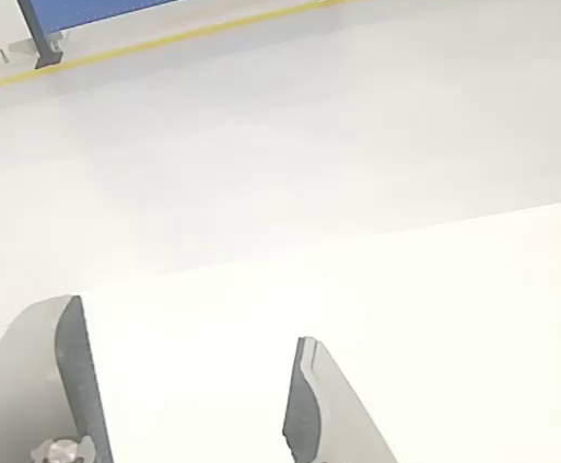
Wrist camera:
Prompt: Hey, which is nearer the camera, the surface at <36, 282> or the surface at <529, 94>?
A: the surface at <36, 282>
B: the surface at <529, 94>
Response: A

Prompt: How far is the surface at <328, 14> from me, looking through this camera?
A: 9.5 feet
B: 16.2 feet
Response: A

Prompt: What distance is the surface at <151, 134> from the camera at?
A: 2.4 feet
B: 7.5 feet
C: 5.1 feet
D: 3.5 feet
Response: B

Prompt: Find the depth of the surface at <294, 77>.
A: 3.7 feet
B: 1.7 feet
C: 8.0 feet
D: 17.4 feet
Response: C

